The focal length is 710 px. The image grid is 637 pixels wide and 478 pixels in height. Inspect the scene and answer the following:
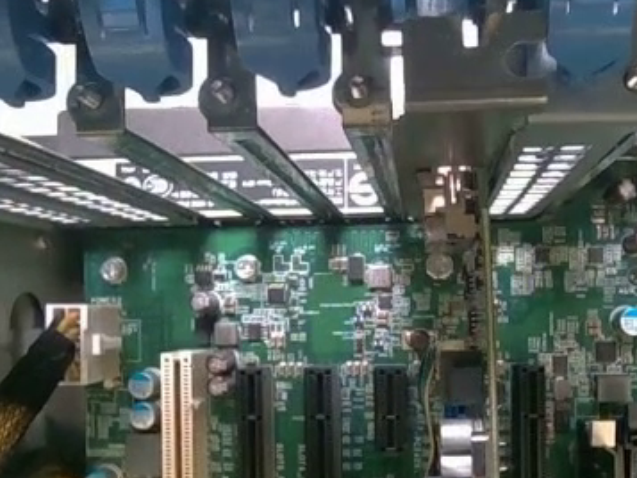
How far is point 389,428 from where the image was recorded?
0.199m

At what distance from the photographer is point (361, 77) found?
0.350ft

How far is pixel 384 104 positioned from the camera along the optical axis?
0.349ft

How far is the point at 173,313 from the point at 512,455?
112 mm

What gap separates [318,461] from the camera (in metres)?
0.208

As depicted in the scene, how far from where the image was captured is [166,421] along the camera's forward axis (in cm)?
20.6

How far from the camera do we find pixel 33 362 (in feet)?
0.554

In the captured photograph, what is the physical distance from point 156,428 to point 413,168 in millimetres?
124

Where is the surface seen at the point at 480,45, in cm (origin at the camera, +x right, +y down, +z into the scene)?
(2.3, -2.8, 10.2)

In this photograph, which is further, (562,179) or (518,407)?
(518,407)

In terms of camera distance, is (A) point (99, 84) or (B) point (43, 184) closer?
(A) point (99, 84)

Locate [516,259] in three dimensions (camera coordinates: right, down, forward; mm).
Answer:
(60, 6, 208)

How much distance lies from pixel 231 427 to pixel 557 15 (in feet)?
0.534

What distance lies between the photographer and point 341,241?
0.217m

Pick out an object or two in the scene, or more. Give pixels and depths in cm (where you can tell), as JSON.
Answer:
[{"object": "gpu", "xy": [452, 461]}, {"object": "motherboard", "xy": [291, 318], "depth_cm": 21.7}]

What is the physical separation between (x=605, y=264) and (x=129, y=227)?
0.480ft

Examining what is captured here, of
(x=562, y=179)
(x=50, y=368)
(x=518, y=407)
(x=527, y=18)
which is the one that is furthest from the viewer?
(x=518, y=407)

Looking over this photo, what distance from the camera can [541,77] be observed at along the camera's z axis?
10.1 cm
